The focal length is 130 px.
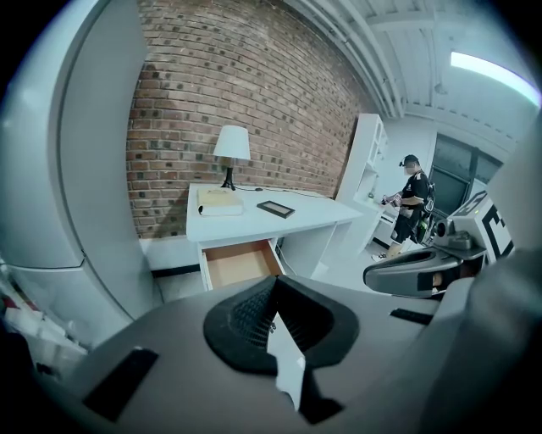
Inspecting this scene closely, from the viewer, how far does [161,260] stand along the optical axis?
2.492 feet

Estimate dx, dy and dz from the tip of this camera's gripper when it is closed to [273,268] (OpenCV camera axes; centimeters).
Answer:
(0.2, 18.8, 44.3)

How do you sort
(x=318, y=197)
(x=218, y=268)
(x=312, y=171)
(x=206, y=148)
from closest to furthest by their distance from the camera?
(x=218, y=268) < (x=206, y=148) < (x=318, y=197) < (x=312, y=171)

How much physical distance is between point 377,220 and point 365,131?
1161 mm

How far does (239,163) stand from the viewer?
85.0 cm

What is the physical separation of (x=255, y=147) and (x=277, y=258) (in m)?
0.77

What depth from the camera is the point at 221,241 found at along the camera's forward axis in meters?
0.40

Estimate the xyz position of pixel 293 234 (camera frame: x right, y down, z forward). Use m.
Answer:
(0.205, 0.184, 1.190)

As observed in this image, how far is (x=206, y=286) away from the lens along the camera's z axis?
38.4 cm

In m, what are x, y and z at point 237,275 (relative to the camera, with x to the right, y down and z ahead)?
(-0.148, 0.261, 0.514)

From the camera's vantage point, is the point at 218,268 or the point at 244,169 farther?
the point at 244,169

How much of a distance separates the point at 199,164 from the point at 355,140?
5.869 ft

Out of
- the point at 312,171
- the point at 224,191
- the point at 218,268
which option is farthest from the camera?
the point at 312,171

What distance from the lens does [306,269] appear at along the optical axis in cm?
106.8

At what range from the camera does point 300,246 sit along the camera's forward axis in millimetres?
1123

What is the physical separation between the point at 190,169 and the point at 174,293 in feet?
2.94

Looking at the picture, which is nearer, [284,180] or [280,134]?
[280,134]

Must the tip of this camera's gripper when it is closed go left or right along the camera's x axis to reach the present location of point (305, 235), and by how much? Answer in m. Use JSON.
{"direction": "right", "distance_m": 0.279}

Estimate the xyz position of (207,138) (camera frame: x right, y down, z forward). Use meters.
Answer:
(-0.394, -0.465, 0.664)

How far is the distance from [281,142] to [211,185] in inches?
25.05

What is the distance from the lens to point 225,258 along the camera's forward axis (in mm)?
539

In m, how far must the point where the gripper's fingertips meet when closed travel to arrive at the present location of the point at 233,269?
0.49

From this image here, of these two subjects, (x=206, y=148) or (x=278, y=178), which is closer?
(x=206, y=148)

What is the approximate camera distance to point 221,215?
433 mm

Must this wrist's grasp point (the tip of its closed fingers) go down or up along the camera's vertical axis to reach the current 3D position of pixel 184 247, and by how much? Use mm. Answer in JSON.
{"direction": "down", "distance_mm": 188}

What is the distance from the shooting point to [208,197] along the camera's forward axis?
45.3 cm

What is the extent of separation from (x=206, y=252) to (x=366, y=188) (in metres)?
2.41
